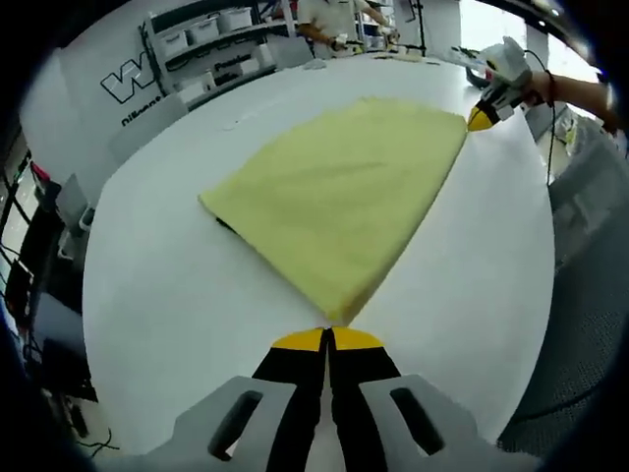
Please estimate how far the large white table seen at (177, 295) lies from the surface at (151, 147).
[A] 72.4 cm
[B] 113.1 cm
A

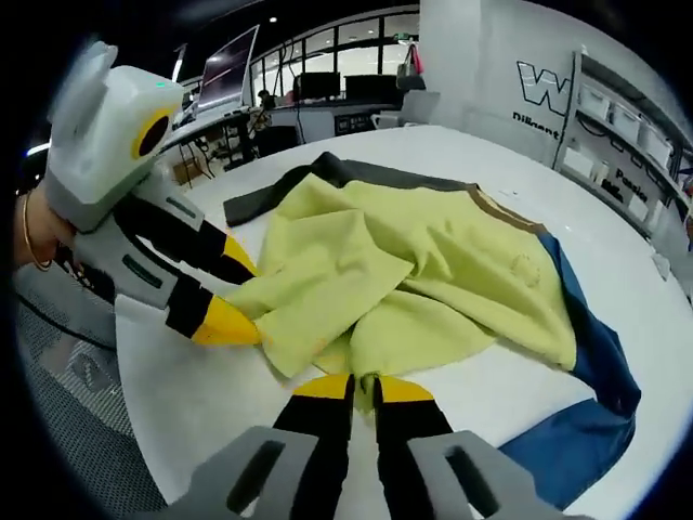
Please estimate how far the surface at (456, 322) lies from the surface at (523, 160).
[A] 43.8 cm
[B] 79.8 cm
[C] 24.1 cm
B

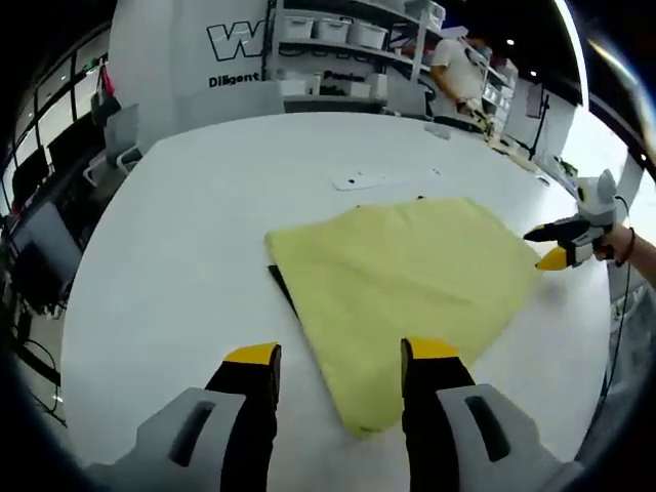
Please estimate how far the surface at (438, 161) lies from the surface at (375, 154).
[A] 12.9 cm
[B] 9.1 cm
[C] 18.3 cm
C

